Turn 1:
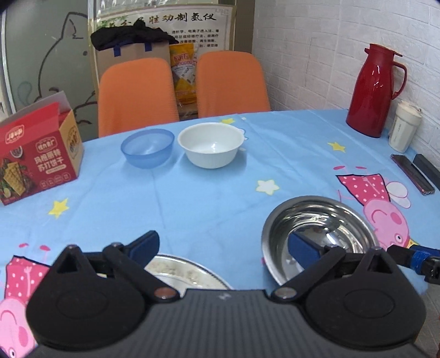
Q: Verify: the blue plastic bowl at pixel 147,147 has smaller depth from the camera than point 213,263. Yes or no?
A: No.
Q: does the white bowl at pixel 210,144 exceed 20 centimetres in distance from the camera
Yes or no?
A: Yes.
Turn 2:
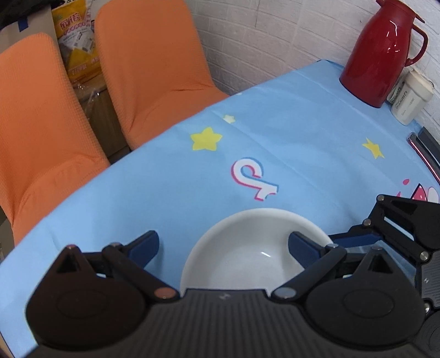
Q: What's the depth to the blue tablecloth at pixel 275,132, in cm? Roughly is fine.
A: About 26 centimetres.
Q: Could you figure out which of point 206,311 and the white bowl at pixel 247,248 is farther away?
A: The white bowl at pixel 247,248.
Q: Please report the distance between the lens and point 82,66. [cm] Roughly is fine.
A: About 58 centimetres.
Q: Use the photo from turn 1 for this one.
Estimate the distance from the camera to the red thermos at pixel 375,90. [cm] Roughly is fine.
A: About 44 centimetres.
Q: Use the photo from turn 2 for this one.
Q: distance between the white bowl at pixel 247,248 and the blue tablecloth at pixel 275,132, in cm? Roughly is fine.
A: About 17 centimetres.
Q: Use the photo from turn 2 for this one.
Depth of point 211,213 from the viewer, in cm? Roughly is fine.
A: About 19 centimetres.
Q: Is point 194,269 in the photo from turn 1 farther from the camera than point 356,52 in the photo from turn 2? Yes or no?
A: No.
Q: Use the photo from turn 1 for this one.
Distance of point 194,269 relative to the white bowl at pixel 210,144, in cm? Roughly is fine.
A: About 27 centimetres.
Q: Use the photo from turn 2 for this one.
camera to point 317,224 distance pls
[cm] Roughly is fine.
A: About 19 centimetres.
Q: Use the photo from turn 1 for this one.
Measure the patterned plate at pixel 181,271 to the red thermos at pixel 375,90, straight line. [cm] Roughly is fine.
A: About 65 centimetres.
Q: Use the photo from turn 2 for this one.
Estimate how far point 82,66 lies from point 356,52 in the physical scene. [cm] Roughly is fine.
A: About 95 centimetres.
